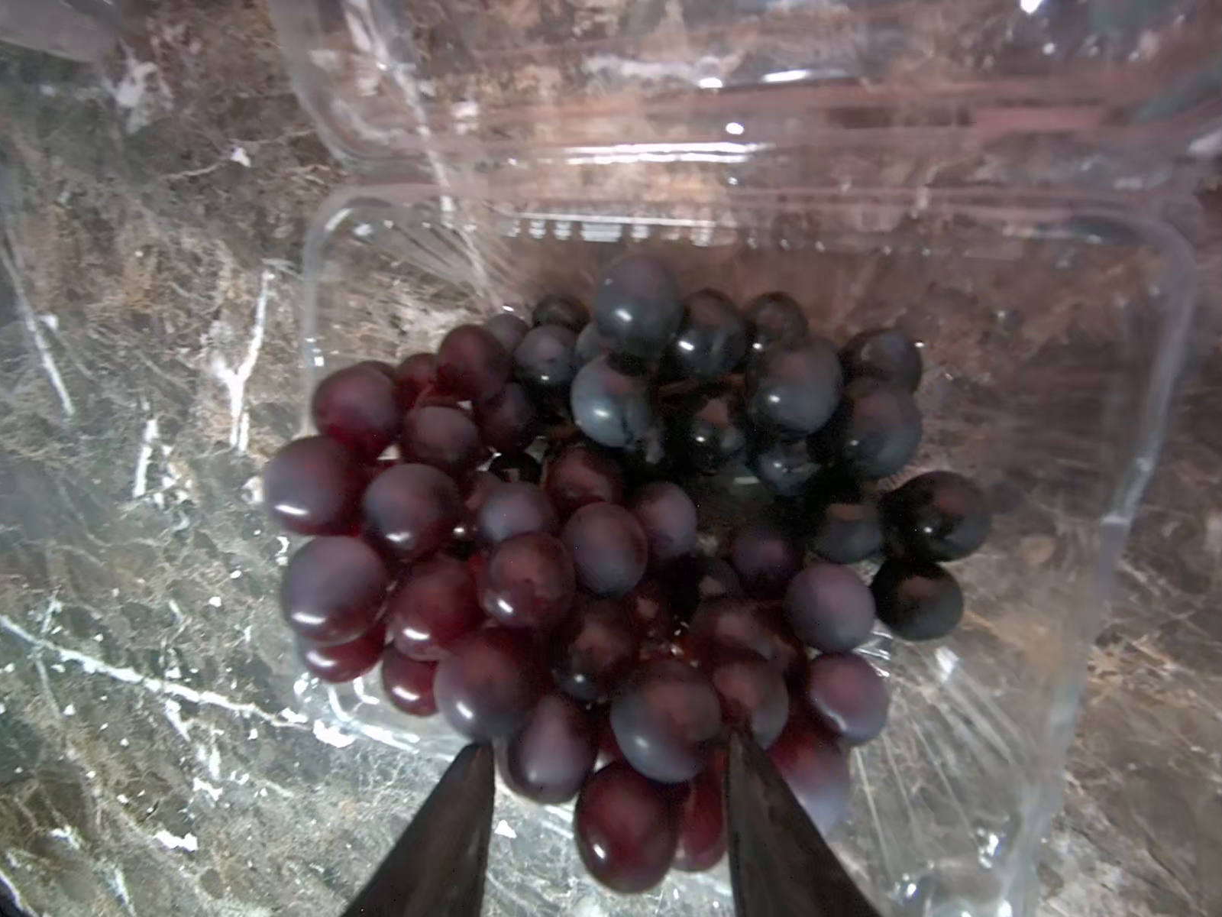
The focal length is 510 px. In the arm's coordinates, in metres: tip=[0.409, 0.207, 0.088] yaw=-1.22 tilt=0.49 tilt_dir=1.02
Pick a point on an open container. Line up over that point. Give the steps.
Open container: pixel (1147, 380)
Where the gripper would land: (608, 759)
Offset right in the picture ≈ 0.111 m
Offset up in the picture ≈ 0.069 m
Picture right, in the arm's axes = (cos(yaw), sin(yaw)) = (cos(-1.22), sin(-1.22)) = (0.344, -0.939)
Picture up, in the arm's axes = (-sin(yaw), cos(yaw)) = (0.939, 0.344)
Move = offset right × picture right + offset up × picture up = 0.111 × (0.344, -0.939) + 0.069 × (0.939, 0.344) = (0.103, -0.080) m
Goal = tip + move = (0.409, 0.207) + (0.103, -0.080) = (0.512, 0.127) m
Distance to move = √(0.103² + (-0.080)²) = 0.130 m
Lined up before moving (within 0.02 m)? 0.130 ≥ 0.02, so no
